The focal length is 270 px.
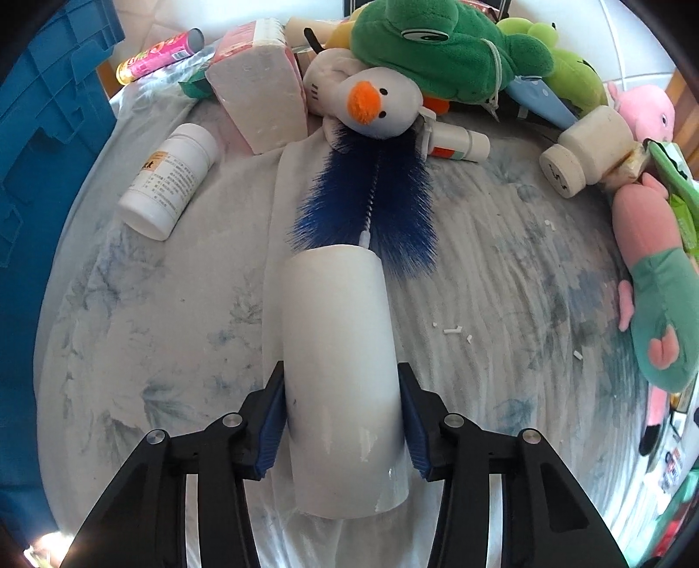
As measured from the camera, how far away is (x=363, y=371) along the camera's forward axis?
90 mm

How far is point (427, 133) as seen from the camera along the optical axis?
0.147m

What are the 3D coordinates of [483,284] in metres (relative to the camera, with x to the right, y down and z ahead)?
(0.080, -0.008, 0.141)

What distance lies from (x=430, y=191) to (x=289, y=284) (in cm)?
11.6

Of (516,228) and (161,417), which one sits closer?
(161,417)

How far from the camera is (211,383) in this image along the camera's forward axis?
126 millimetres

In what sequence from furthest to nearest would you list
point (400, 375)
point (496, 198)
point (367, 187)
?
point (496, 198) → point (367, 187) → point (400, 375)

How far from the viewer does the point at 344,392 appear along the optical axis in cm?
8.6

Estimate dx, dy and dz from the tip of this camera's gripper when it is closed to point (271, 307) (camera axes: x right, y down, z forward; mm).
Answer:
(-37, -30, 6)

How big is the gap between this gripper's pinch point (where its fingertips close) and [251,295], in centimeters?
6.3

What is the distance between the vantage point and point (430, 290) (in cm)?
13.9

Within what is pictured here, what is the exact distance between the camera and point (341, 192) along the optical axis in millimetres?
140

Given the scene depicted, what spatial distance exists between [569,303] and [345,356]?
16.3 centimetres

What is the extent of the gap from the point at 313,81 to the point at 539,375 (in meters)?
0.245

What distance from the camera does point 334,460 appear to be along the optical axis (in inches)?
3.03

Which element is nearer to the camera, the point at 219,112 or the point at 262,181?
the point at 262,181

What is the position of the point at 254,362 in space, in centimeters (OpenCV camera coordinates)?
(-4.6, 3.2, 12.9)

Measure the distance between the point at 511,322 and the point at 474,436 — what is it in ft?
0.304

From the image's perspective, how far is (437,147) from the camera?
0.533 ft

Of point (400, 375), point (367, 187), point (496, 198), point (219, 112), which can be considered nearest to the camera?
point (400, 375)

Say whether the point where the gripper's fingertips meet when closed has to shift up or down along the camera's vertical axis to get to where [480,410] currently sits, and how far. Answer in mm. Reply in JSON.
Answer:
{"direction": "down", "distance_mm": 23}

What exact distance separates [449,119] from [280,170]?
16.0 centimetres

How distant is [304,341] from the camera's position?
0.096m

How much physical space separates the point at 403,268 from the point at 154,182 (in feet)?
0.521

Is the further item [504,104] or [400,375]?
[504,104]

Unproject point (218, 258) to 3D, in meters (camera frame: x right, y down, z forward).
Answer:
(-0.075, -0.024, 0.148)

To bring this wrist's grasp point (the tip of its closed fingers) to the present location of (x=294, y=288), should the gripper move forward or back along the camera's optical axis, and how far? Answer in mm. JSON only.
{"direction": "back", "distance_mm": 27}
